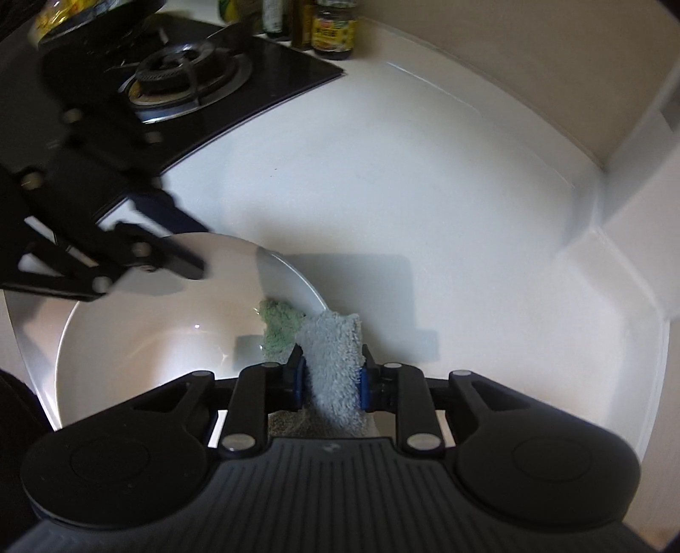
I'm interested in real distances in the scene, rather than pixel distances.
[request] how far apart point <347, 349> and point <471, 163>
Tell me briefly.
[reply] Around 32.3 cm.
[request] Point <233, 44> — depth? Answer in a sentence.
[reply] The camera is 42.1 cm from point <233, 44>.
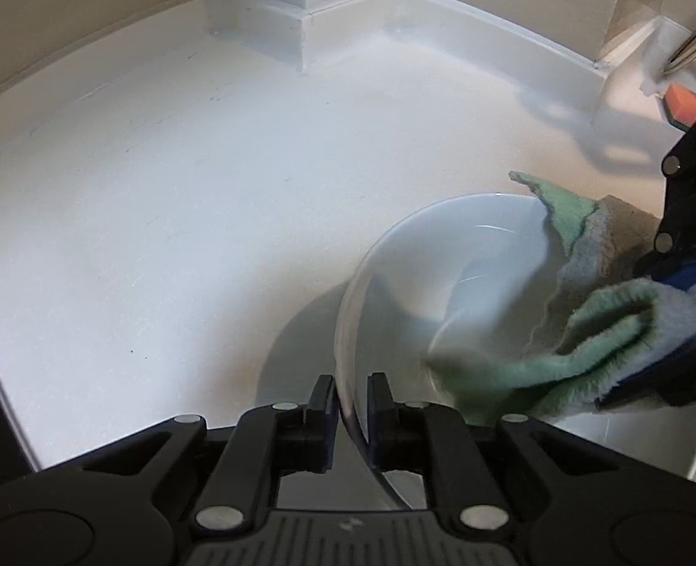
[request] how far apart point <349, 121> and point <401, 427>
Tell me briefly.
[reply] Around 40.1 cm.
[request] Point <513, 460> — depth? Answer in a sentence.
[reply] The camera is 7.9 cm from point <513, 460>.
